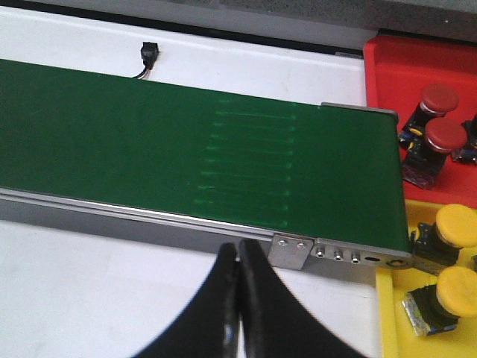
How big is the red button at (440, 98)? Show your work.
Physical size ≈ 3.6 cm
Edges: (422, 98), (458, 98)
Size in the image = 458 - 422 = 36 px
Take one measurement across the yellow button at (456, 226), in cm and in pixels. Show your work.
Physical size ≈ 3.6 cm
Edges: (456, 203), (456, 246)
Size in the image = 246 - 203 = 43 px
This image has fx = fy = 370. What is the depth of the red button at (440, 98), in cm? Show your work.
Depth = focal length × physical size / size in the image = 370 × 3.6 / 36 = 37.0 cm
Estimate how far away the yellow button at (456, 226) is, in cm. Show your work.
Depth = focal length × physical size / size in the image = 370 × 3.6 / 43 = 31.0 cm
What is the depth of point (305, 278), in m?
0.35
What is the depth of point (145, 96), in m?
0.37
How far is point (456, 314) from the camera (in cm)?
26.5
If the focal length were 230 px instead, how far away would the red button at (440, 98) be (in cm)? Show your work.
Depth = focal length × physical size / size in the image = 230 × 3.6 / 36 = 23.0 cm
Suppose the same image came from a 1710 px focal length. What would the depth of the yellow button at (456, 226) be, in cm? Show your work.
Depth = focal length × physical size / size in the image = 1710 × 3.6 / 43 = 143.2 cm
